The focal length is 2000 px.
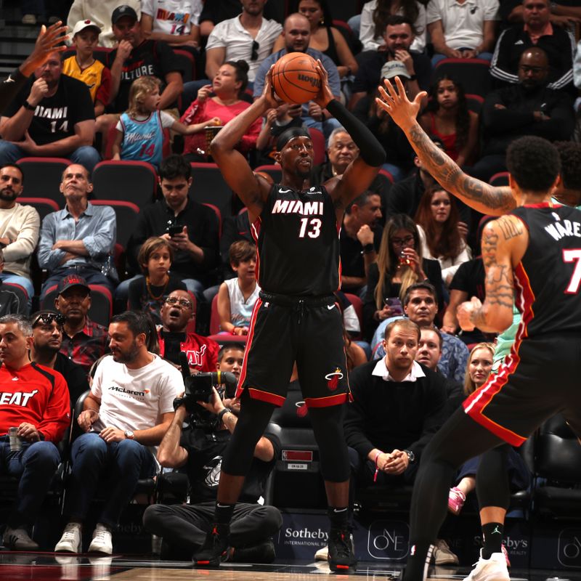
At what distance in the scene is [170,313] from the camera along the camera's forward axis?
597 inches

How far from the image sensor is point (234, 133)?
1056cm

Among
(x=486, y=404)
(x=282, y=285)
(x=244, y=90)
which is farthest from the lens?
(x=244, y=90)

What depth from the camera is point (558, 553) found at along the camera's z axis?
1311cm

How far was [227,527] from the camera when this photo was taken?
10250 mm

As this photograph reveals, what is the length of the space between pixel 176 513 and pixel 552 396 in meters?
4.63

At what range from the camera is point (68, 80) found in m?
19.9

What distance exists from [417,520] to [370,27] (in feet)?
50.4

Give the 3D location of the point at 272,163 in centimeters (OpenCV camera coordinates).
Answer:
(-18, -125, 1966)

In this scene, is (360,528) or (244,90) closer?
(360,528)

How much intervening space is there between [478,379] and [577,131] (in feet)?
21.9

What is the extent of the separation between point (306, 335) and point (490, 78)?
12.3 meters

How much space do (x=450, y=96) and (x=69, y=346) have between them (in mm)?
5451

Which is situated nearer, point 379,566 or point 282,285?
point 282,285

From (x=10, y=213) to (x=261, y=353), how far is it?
783 cm

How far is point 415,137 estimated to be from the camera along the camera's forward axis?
379 inches

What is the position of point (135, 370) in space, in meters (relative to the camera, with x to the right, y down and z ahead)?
(-1.08, 0.56, 13.84)

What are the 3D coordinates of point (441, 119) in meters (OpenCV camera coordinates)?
(1.48, -1.68, 19.66)

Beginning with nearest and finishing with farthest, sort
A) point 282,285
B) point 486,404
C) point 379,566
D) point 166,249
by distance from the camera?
point 486,404, point 282,285, point 379,566, point 166,249

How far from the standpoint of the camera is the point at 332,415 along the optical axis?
10.1 meters

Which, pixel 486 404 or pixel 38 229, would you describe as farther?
pixel 38 229

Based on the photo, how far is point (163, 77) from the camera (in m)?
21.9

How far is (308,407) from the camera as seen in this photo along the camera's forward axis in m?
10.2
